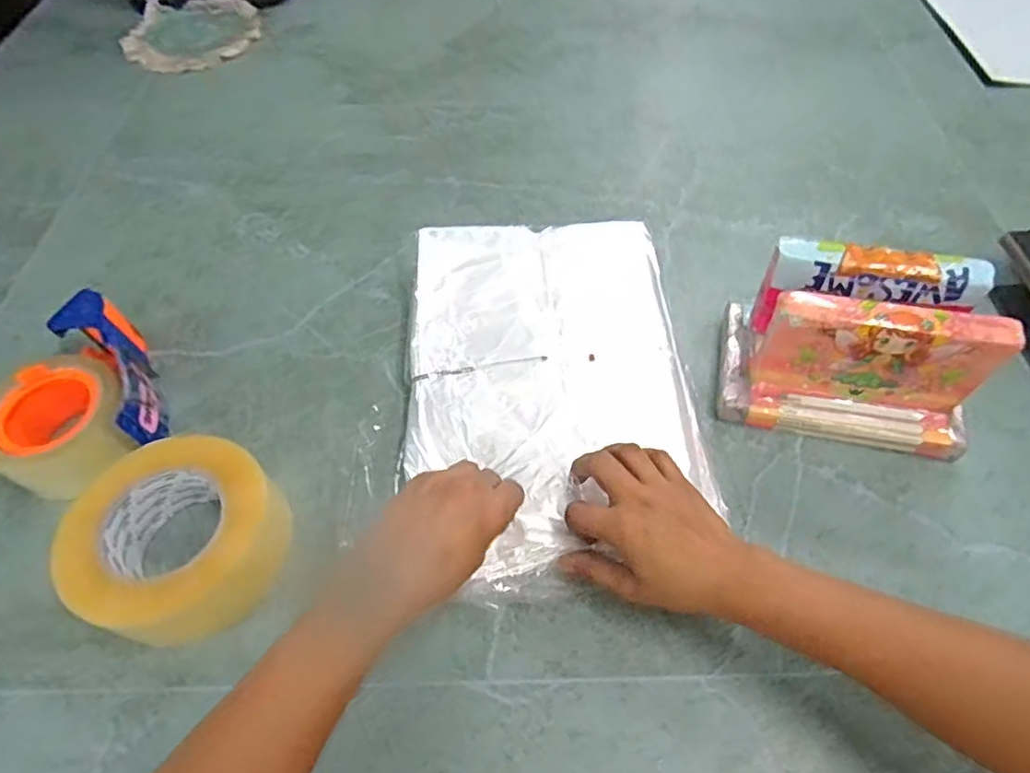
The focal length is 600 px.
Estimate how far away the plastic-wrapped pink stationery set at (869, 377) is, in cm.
45.0
